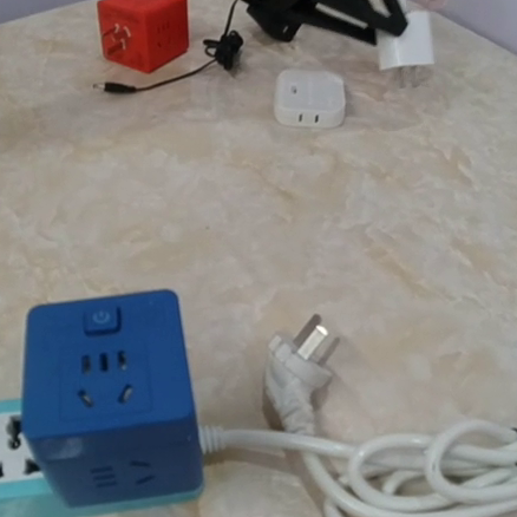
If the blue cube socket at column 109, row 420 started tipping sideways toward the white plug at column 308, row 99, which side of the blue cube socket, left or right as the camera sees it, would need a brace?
Right.
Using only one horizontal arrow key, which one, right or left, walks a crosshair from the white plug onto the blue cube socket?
Left.
